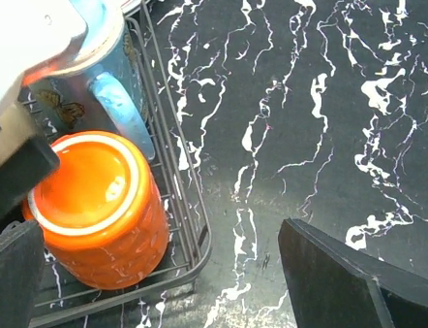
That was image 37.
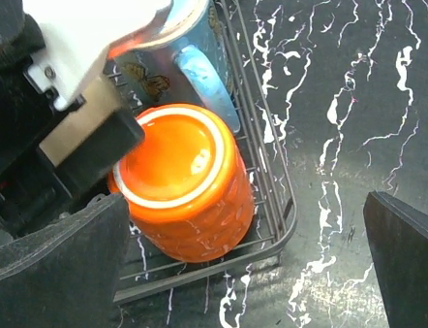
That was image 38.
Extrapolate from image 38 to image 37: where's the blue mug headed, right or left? left
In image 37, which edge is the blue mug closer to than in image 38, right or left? left
